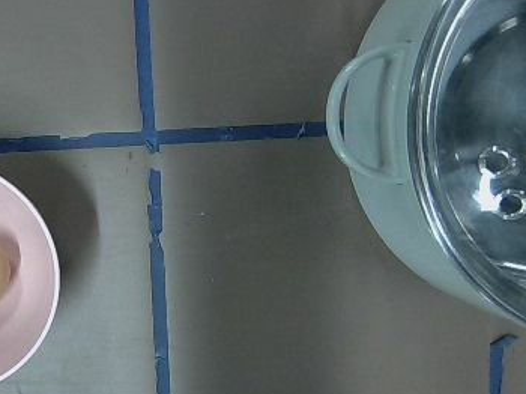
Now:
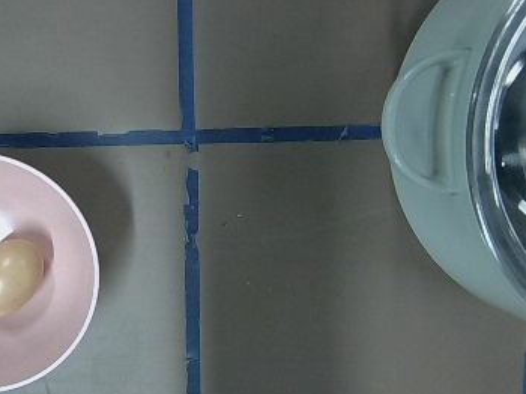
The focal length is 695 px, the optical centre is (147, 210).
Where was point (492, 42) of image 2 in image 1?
[428, 35]
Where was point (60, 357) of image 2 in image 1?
[25, 357]
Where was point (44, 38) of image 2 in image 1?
[4, 45]
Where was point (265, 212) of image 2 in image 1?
[227, 210]
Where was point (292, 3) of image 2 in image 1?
[246, 4]
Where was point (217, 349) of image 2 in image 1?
[185, 347]
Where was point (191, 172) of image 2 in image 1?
[153, 172]
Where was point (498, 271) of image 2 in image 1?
[444, 259]
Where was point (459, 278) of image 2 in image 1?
[416, 269]
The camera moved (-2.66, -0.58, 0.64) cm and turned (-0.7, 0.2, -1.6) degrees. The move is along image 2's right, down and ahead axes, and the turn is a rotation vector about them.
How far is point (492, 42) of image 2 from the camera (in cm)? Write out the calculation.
Same point in image 1: (428, 35)
Lens distortion: small
Corrected for the turn = (428, 35) rotated by (0.7, -0.2, 1.6) degrees = (431, 34)
Shift in x = 431 - 492 = -61 px
Pixels from centre = 431 - 147 = 284 px
Depth = (focal length * move right - pixels from centre * move ahead) / shift = (695 * (-2.66) - 284 * 0.64) / (-61) = (-1848.7 - 181.76) / (-61) = -2030.46 / (-61) = 33.3 cm
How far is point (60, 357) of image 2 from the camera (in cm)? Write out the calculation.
Same point in image 1: (25, 357)
Lens distortion: small
Corrected for the turn = (25, 357) rotated by (0.7, -0.2, 1.6) degrees = (19, 345)
Shift in x = 19 - 60 = -41 px
Pixels from centre = 19 - 147 = -128 px
Depth = (focal length * move right - pixels from centre * move ahead) / shift = (695 * (-2.66) - (-128) * 0.64) / (-41) = (-1848.7 - (-81.92)) / (-41) = -1766.78 / (-41) = 43.1 cm
